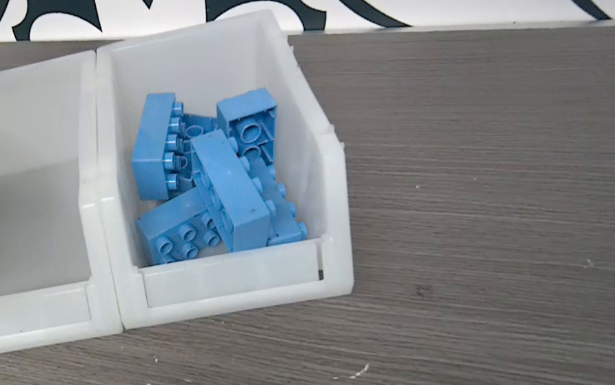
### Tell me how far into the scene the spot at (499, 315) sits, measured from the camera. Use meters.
Approximately 0.285 meters.

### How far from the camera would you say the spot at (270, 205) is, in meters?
The camera is 0.240 meters from the spot at (270, 205).

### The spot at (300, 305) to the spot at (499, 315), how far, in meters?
Approximately 0.100 meters.

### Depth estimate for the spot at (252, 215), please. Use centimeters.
Close to 23.3 centimeters.

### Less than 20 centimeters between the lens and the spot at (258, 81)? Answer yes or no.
no

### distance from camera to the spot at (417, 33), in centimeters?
47.5 centimeters or so.

